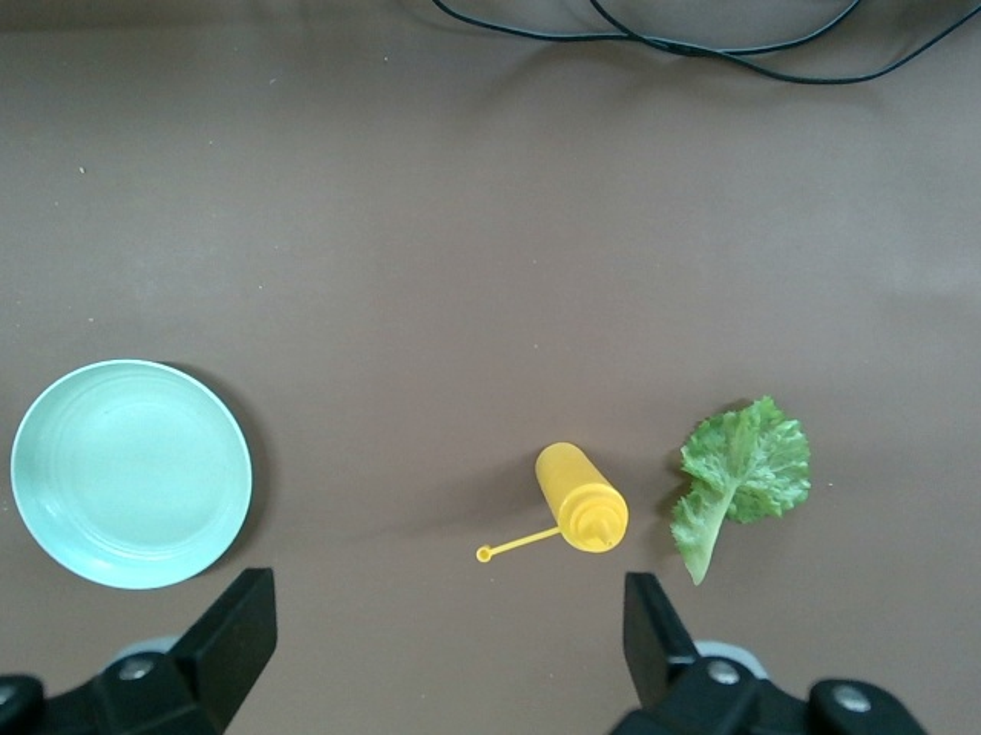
For the yellow squeeze bottle at x=590, y=512, what's the left/right correction for the gripper? A rough figure will do. Answer: Should be 8 cm to the right.
State the distance between the gripper fingertips and the green lettuce leaf at x=744, y=458. A rough figure will do. Answer: About 43 cm straight-line.
distance from camera to the yellow squeeze bottle at x=590, y=512? A rough figure will do. Answer: It's roughly 39 cm from the lens.
